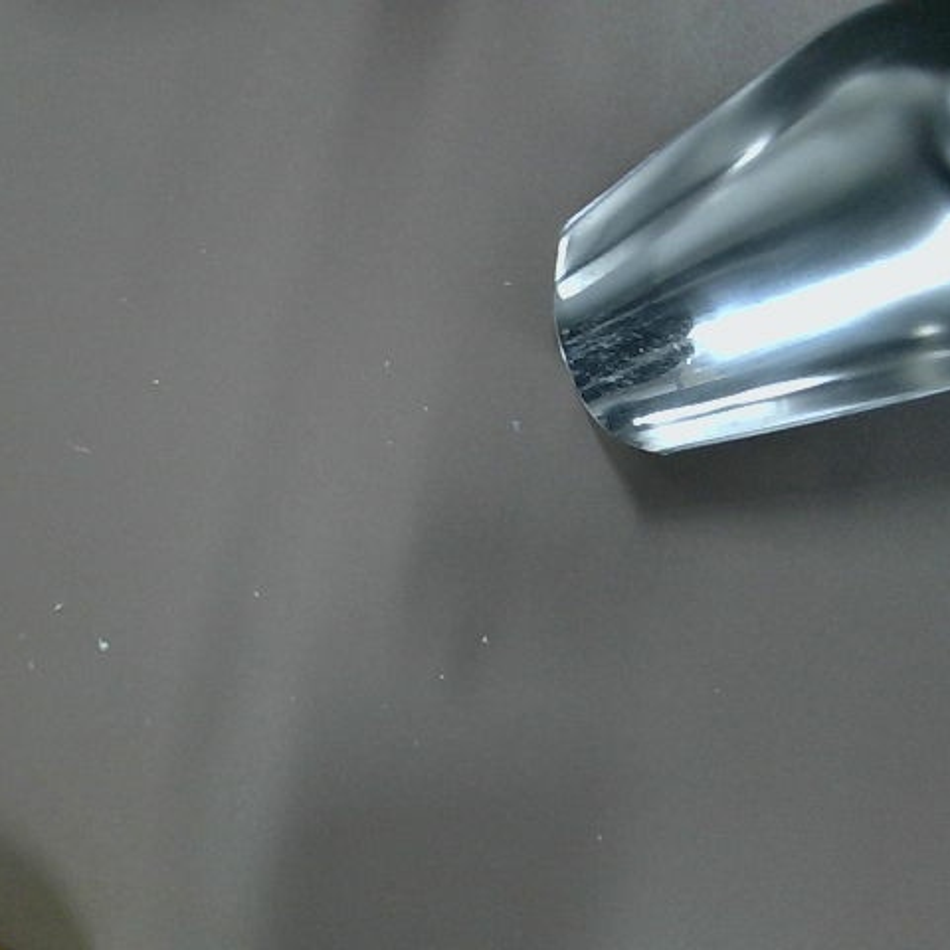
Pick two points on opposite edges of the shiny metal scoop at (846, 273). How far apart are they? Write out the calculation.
Actual size ≈ 9.6 cm
Edge pixels: (795, 52), (877, 406)
Apparent size = √((877 - 795)² + (406 - 52)²) = 363 px
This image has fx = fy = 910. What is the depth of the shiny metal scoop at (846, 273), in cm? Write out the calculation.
Depth = focal length × actual size / apparent size = 910 × 9.6 / 363 = 24.1 cm
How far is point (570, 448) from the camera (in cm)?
26.8
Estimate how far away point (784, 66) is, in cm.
24.1
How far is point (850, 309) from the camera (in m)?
0.241
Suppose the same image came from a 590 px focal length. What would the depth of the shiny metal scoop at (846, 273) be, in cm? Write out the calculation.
Depth = focal length × actual size / apparent size = 590 × 9.6 / 363 = 15.6 cm
